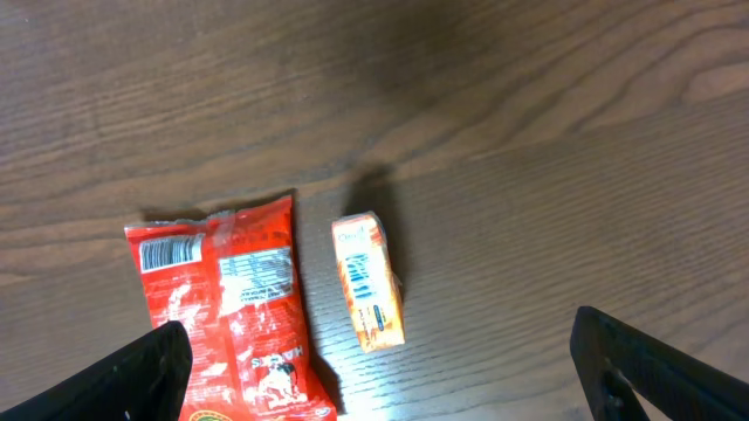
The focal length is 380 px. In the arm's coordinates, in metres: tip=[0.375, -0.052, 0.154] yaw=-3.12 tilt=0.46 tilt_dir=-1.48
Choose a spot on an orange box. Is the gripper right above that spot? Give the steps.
Orange box: at (365, 273)
Going straight down, the gripper lands at: (379, 279)
Offset right in the picture ≈ -0.008 m
Offset up in the picture ≈ 0.004 m
Picture right, in the arm's axes = (cos(yaw), sin(yaw)) = (cos(-3.12), sin(-3.12)) = (-1.000, -0.022)
Picture up, in the arm's axes = (-sin(yaw), cos(yaw)) = (0.022, -1.000)
Move = offset right · picture right + offset up · picture up = -0.008 · (-1.000, -0.022) + 0.004 · (0.022, -1.000) = (0.008, -0.004) m
Target = tip + move = (0.375, -0.052) + (0.008, -0.004) = (0.383, -0.056) m
Length of the move = √(0.008² + (-0.004)²) = 0.009 m
Lined up (within 0.02 m)? 0.009 < 0.02, so yes
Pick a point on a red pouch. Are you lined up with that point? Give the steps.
Red pouch: at (214, 262)
Going straight down, the gripper lands at: (379, 279)
Offset right in the picture ≈ -0.101 m
Offset up in the picture ≈ 0.006 m
Picture right, in the arm's axes = (cos(yaw), sin(yaw)) = (cos(-3.12), sin(-3.12)) = (-1.000, -0.022)
Picture up, in the arm's axes = (-sin(yaw), cos(yaw)) = (0.022, -1.000)
Move = offset right · picture right + offset up · picture up = -0.101 · (-1.000, -0.022) + 0.006 · (0.022, -1.000) = (0.101, -0.004) m
Target = tip + move = (0.375, -0.052) + (0.101, -0.004) = (0.476, -0.056) m
Length of the move = √(0.101² + (-0.004)²) = 0.101 m
Lined up (within 0.02 m)? 0.101 ≥ 0.02, so no
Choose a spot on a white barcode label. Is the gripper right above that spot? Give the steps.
White barcode label: at (167, 252)
Going straight down, the gripper lands at: (379, 279)
Offset right in the picture ≈ -0.132 m
Offset up in the picture ≈ 0.013 m
Picture right, in the arm's axes = (cos(yaw), sin(yaw)) = (cos(-3.12), sin(-3.12)) = (-1.000, -0.022)
Picture up, in the arm's axes = (-sin(yaw), cos(yaw)) = (0.022, -1.000)
Move = offset right · picture right + offset up · picture up = -0.132 · (-1.000, -0.022) + 0.013 · (0.022, -1.000) = (0.132, -0.010) m
Target = tip + move = (0.375, -0.052) + (0.132, -0.010) = (0.507, -0.062) m
Length of the move = √(0.132² + (-0.010)²) = 0.132 m
Lined up (within 0.02 m)? 0.132 ≥ 0.02, so no
